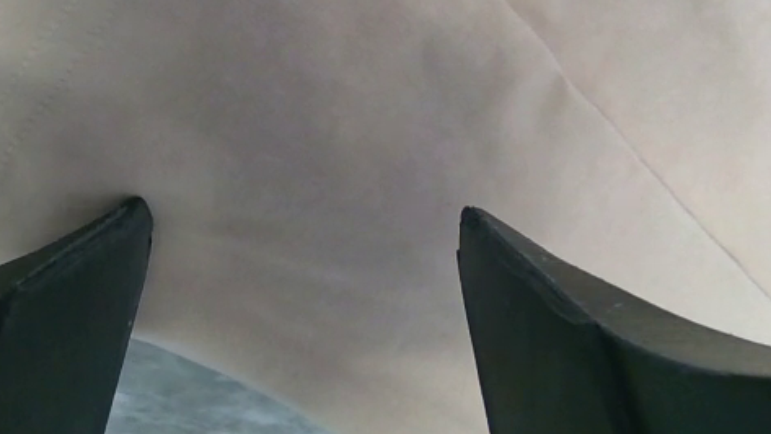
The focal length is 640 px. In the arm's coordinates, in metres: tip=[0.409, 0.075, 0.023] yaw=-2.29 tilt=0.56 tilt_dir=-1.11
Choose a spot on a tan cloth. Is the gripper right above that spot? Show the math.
Tan cloth: pixel (318, 0)
Where the gripper would land: (292, 200)
Offset right in the image ≈ 0.007 m
Offset up in the image ≈ 0.048 m
Image right, in the arm's axes = (cos(yaw), sin(yaw)) = (cos(-2.29), sin(-2.29)) = (-0.659, -0.752)
Image up, in the arm's axes = (-sin(yaw), cos(yaw)) = (0.752, -0.659)
Move = offset right × image right + offset up × image up = 0.007 × (-0.659, -0.752) + 0.048 × (0.752, -0.659) = (0.031, -0.037) m
Goal = tip + move = (0.409, 0.075) + (0.031, -0.037) = (0.440, 0.038) m
Distance to move = √(0.031² + (-0.037)²) = 0.048 m
Lined up (within 0.02 m)? 0.048 ≥ 0.02, so no
